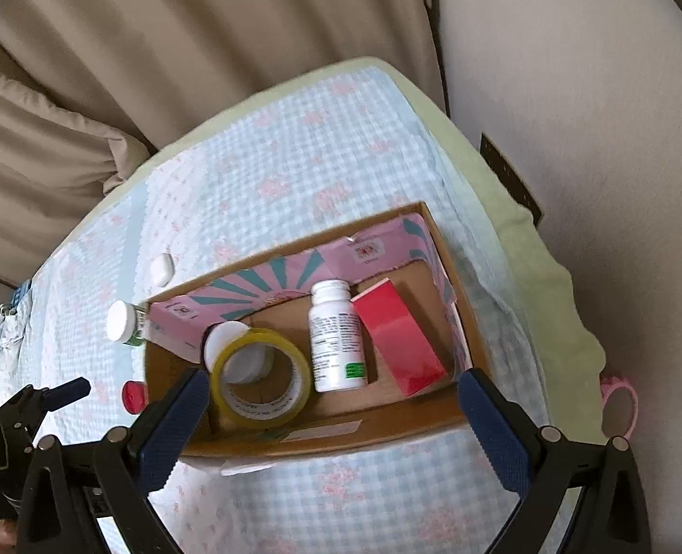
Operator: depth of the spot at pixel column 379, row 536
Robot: 20.1 cm
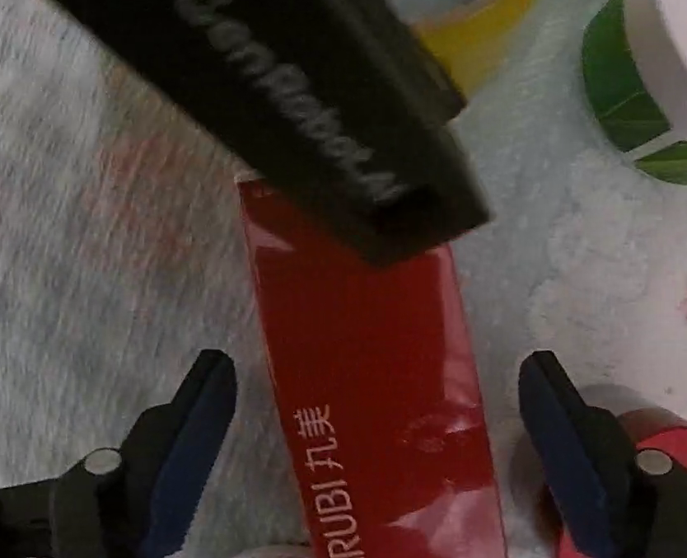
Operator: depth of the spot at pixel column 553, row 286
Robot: 12.5 cm
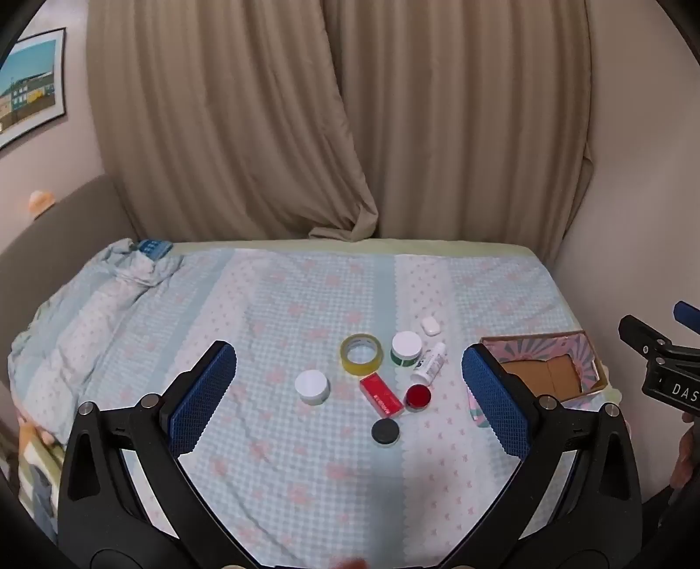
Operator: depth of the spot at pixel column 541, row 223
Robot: 90.5 cm
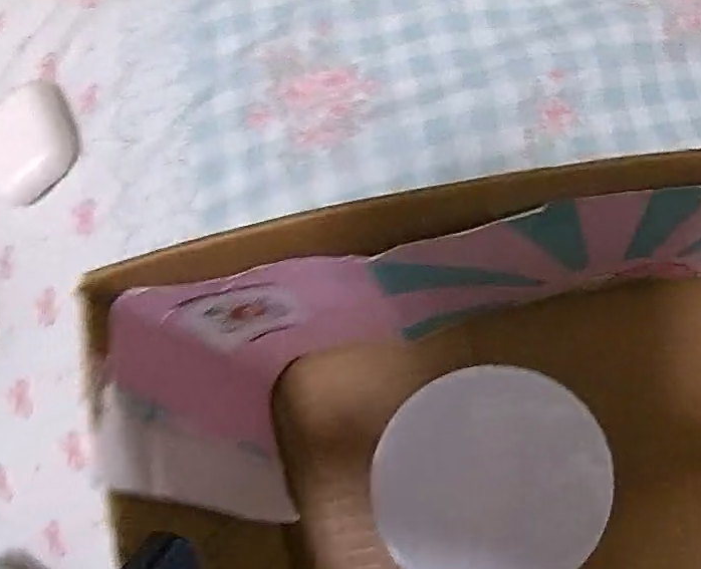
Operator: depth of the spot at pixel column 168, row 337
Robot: 14.7 cm
